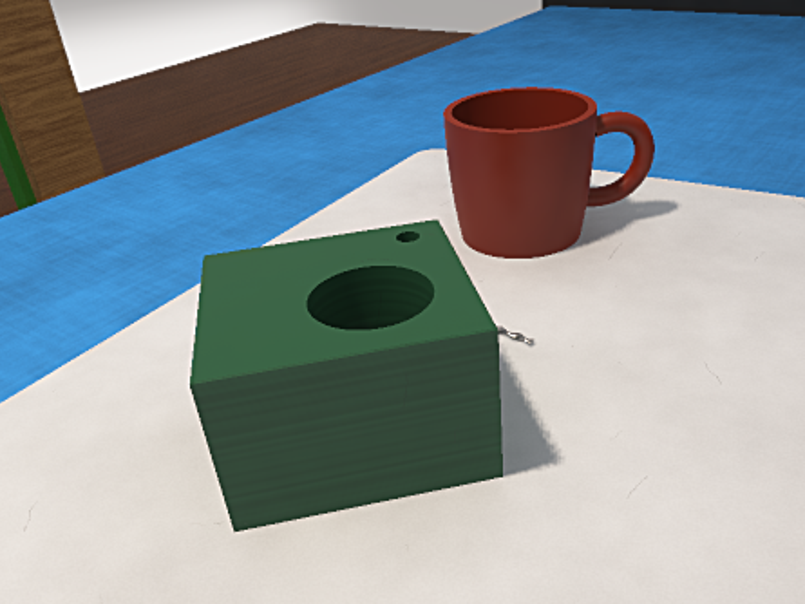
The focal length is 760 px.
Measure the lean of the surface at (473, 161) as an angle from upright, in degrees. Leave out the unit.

2

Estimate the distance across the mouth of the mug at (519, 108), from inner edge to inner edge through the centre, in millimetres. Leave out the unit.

65

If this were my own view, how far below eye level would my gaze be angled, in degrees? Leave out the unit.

30

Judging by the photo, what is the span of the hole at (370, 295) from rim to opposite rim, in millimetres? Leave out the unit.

40

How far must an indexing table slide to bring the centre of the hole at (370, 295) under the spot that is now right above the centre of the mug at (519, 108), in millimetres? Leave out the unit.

171

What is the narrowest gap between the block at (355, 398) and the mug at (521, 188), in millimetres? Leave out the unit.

75

